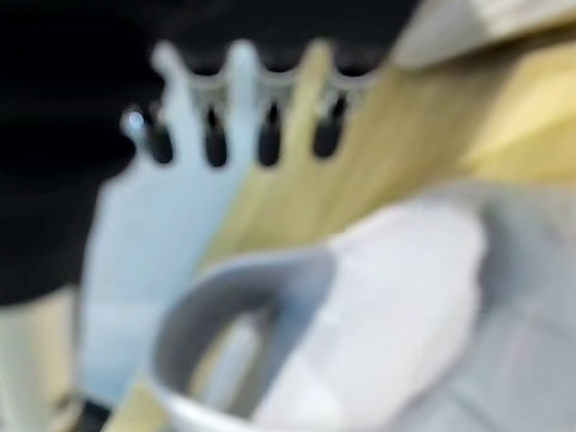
Query: Is the distance from the camera to pixel (12,248) smaller than the distance from the camera to pixel (413,223)?
Result: Yes.
Query: Which lies at the greater depth: pixel (567,401) or pixel (138,93)?
Result: Pixel (567,401).
Query: Looking at this photo, is pixel (152,93) or pixel (382,431) farther from where the picture was taken?
Result: Pixel (382,431).
Query: For this image, determine the depth of pixel (432,290).
Result: Approximately 14.5 cm.
